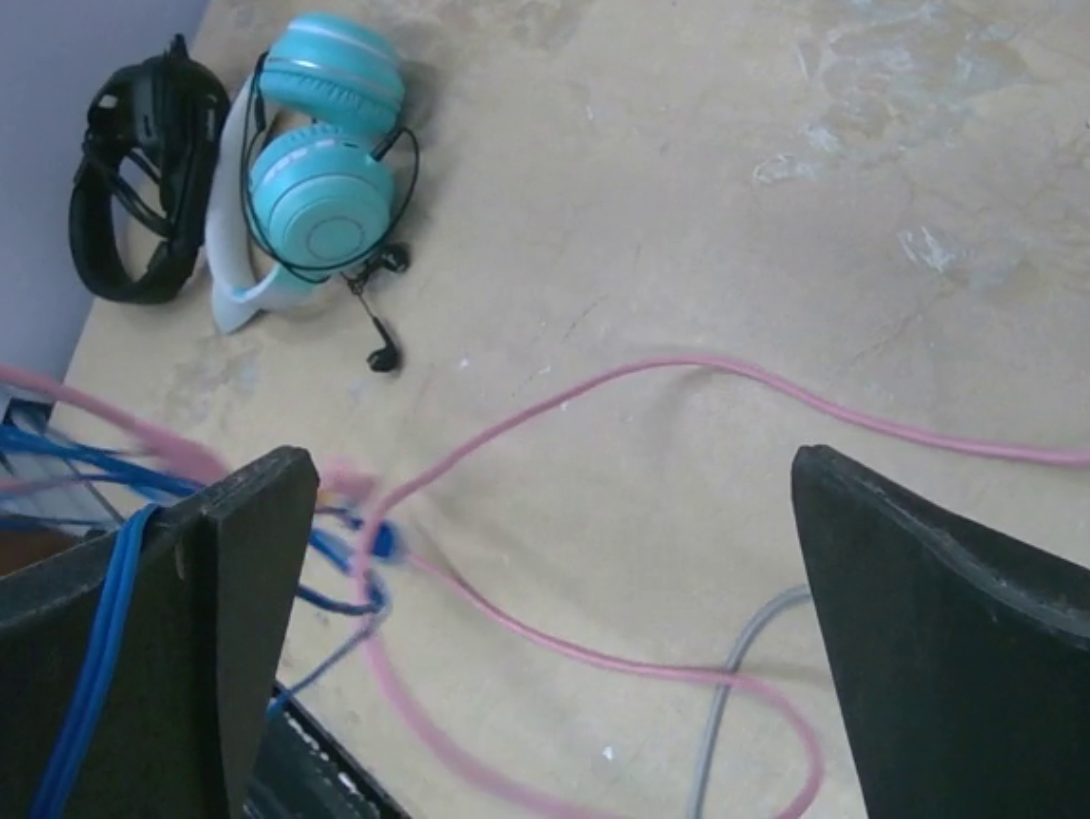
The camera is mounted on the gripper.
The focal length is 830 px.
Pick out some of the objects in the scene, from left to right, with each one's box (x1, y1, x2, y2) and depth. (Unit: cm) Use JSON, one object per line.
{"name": "black headphones", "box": [68, 34, 230, 304], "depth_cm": 55.9}
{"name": "turquoise headphones", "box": [245, 13, 406, 295], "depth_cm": 45.2}
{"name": "blue cable", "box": [296, 528, 387, 618], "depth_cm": 49.2}
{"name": "blue cable", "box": [315, 507, 403, 562], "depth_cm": 46.9}
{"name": "black earphones", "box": [348, 243, 410, 374], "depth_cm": 48.2}

